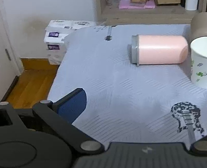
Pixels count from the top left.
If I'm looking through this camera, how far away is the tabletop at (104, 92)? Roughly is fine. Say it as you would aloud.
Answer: Thirty-six centimetres
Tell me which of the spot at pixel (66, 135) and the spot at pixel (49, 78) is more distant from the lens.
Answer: The spot at pixel (49, 78)
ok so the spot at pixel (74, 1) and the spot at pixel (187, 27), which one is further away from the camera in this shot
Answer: The spot at pixel (74, 1)
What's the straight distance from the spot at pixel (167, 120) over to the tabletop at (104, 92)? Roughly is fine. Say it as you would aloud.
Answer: Twelve centimetres
